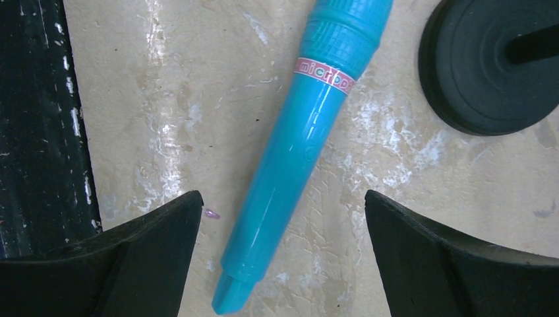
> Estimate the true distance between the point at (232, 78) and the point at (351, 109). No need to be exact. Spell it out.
eight centimetres
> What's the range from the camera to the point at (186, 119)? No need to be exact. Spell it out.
nineteen centimetres
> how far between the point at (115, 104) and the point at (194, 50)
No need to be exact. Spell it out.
six centimetres
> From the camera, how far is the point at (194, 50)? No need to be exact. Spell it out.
nineteen centimetres
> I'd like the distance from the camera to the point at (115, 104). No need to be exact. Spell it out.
nineteen centimetres
